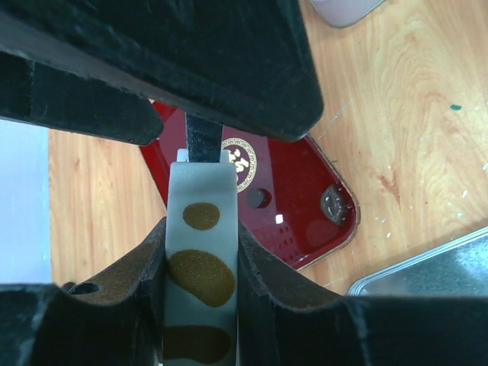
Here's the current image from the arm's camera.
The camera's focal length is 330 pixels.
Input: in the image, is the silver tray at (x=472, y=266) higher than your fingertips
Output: no
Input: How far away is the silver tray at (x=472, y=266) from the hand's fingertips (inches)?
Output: 7.4 inches
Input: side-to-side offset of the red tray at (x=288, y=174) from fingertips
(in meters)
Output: right by 0.074 meters
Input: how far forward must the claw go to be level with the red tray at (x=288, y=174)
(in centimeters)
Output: 11.0 centimeters
